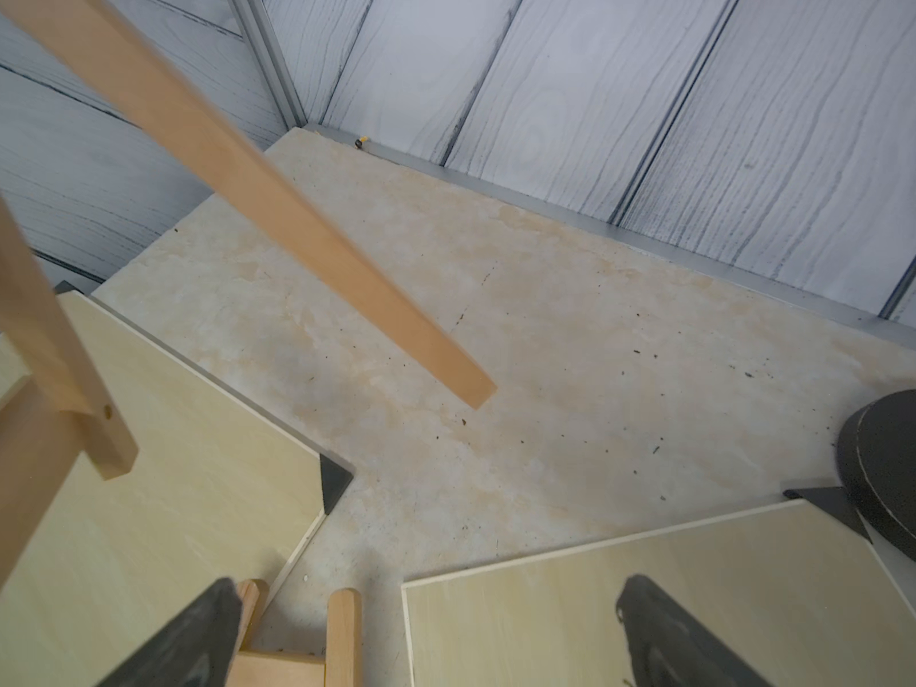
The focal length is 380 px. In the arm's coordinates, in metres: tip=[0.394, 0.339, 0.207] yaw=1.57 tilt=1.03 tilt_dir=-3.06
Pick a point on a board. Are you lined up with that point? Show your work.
Board: at (785, 583)
Going straight down, the gripper lands at: (473, 606)
Gap right in the image ≈ 0.192 m
Gap up in the image ≈ 0.013 m
Image right, in the arm's axes = (cos(yaw), sin(yaw)) = (cos(1.57), sin(1.57)) = (0.001, 1.000)
Image up, in the arm's axes = (-sin(yaw), cos(yaw)) = (-1.000, 0.001)
Move = gap right × image right + gap up × image up = 0.192 × (0.001, 1.000) + 0.013 × (-1.000, 0.001) = (-0.013, 0.192) m
New position = tip + move = (0.394, 0.339) + (-0.013, 0.192) = (0.381, 0.531) m
Distance to move = √((-0.013)² + 0.192²) = 0.192 m
Lined up (within 0.02 m)? 0.192 ≥ 0.02, so no
